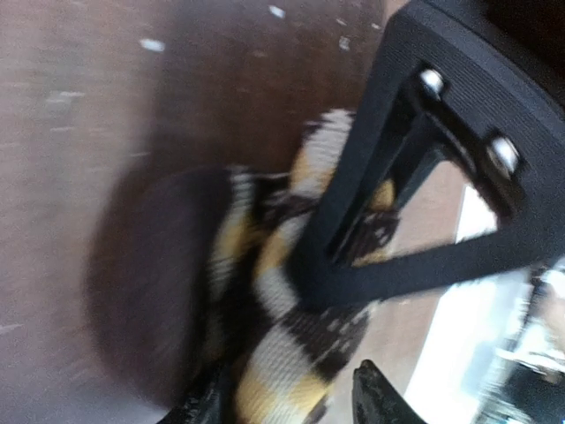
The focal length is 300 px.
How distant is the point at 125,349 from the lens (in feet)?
0.252

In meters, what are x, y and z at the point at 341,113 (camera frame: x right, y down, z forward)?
(0.018, -0.038, 0.101)

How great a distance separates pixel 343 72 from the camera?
10.1cm

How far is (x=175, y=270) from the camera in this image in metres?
0.082

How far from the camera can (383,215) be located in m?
0.084

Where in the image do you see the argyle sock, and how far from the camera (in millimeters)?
(287, 353), 76 millimeters

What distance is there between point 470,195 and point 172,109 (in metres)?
0.188

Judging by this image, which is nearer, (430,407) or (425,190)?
(425,190)

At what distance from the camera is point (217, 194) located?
84mm

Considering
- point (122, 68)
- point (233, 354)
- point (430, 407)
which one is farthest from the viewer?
point (430, 407)

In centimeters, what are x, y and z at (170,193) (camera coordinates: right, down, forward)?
(-3.3, -0.8, 7.7)

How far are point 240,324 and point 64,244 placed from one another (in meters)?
0.058

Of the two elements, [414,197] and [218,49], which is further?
[414,197]

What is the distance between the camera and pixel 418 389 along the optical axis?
0.198 meters

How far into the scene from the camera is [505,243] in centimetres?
4.1

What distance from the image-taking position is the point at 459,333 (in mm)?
218

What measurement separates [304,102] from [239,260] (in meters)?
0.056

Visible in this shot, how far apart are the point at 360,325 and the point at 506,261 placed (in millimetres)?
49
